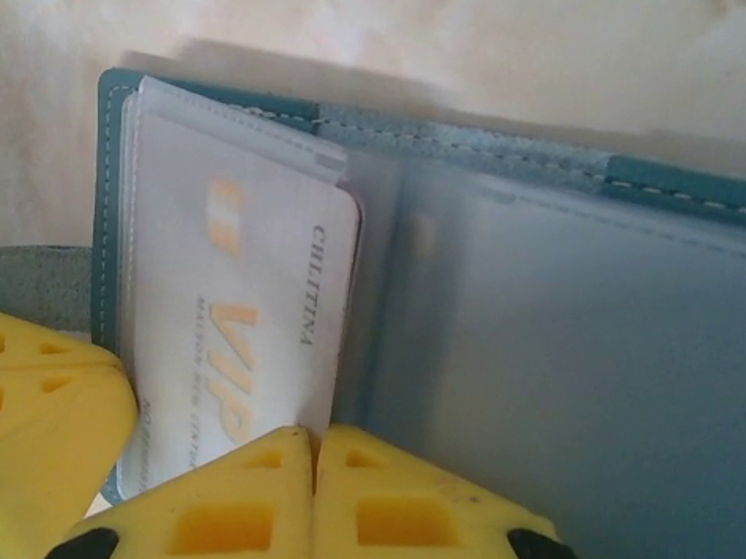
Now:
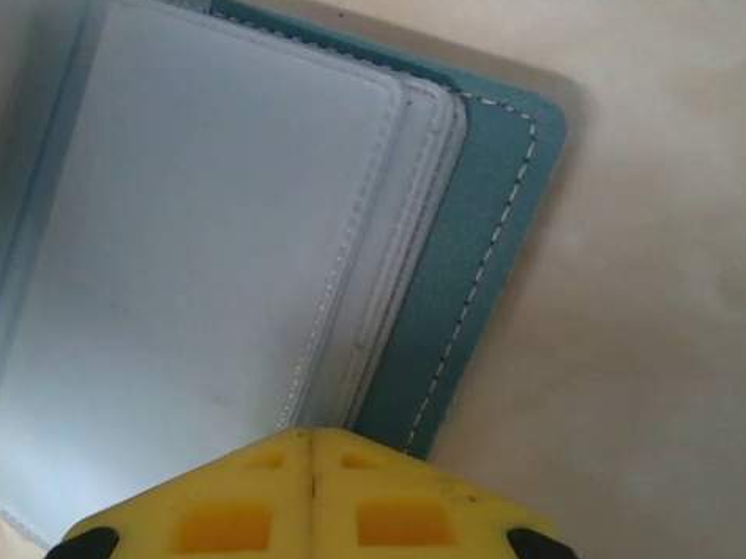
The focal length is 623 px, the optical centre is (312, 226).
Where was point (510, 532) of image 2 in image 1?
on the gripper
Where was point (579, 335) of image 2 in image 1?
out of view
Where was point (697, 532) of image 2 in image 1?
out of view
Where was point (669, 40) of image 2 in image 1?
out of view
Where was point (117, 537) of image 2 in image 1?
on the gripper
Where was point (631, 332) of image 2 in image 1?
out of view
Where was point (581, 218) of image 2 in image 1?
out of view
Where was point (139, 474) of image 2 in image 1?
out of view
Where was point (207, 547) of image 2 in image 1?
on the gripper
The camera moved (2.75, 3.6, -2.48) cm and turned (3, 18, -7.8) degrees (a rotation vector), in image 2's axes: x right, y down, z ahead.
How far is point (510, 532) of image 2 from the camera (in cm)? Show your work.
Same point in image 1: it moves with the camera, so can't triangulate
Depth by eye ≈ 6.3 cm
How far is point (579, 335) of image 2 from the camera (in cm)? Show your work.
Same point in image 1: out of view, so can't triangulate
Depth by eye ≈ 8.5 cm
